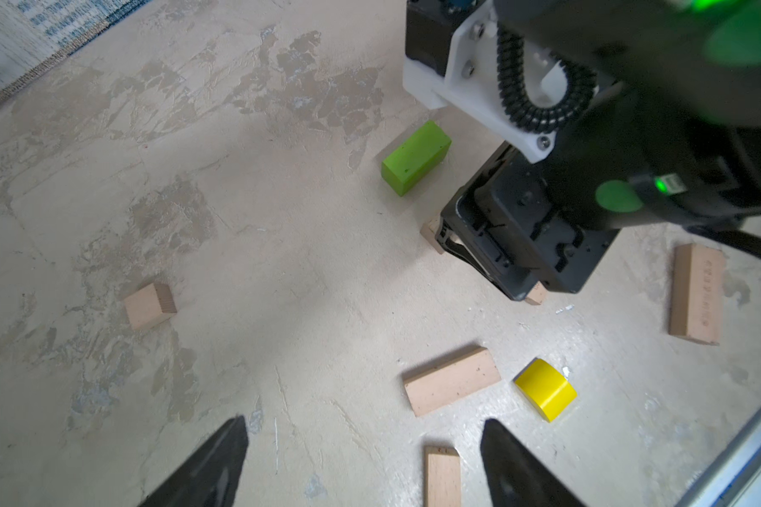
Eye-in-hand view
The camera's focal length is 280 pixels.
<question>I need the small tan wooden cube at pixel (x=149, y=305) at the green block at pixel (x=423, y=150). Do I move it left or right in the picture?</question>
<answer>right</answer>
<question>is the green block at pixel (x=423, y=150) down or up from the tan block at pixel (x=468, y=374) in the frame</question>
<answer>up</answer>
<question>Compared to the small tan wooden cube at pixel (x=149, y=305), is the tan block at pixel (x=468, y=374) more to the left or to the right in this photo?</question>
<answer>right</answer>
